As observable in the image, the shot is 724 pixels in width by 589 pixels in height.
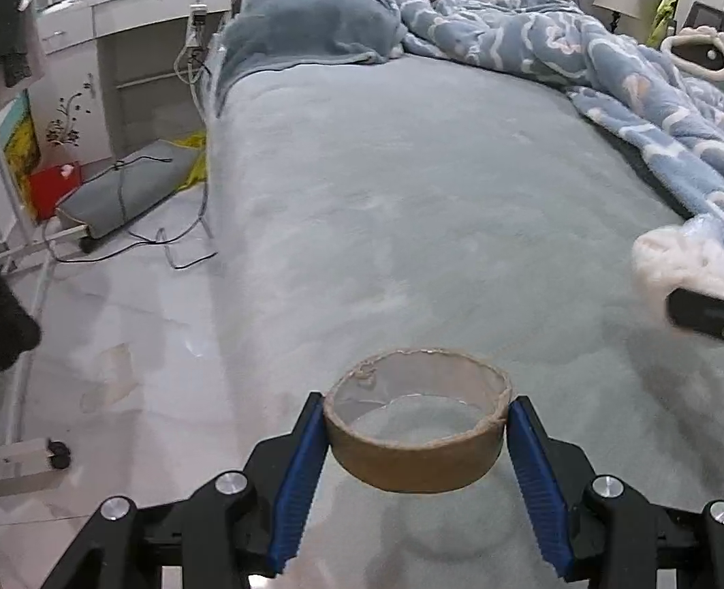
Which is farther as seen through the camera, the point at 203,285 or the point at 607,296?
the point at 203,285

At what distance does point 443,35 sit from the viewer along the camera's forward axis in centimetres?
83.1

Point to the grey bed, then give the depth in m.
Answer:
(421, 201), 0.332 m

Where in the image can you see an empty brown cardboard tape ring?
(417, 421)

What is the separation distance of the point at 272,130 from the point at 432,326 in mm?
351

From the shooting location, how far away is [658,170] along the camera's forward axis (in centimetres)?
37.0

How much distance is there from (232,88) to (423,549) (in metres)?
0.810

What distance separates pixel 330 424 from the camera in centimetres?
10.8

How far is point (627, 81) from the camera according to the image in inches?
19.45

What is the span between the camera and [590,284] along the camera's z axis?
259 mm

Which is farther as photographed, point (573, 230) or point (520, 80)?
point (520, 80)

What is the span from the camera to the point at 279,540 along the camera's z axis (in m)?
0.066

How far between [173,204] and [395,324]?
3.669 ft

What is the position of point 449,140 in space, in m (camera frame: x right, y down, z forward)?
(0.094, -0.173, 0.438)

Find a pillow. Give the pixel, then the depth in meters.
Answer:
[312, 26], 0.763 meters

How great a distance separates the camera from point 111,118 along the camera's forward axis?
1.221 metres

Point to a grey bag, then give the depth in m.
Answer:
[127,187], 1.059 m

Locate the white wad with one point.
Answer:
(680, 262)

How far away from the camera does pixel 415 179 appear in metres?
0.360

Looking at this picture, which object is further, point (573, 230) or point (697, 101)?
point (697, 101)

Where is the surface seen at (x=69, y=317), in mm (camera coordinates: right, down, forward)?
(-694, 51, 810)

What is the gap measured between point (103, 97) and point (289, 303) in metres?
1.397

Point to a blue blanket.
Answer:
(625, 71)
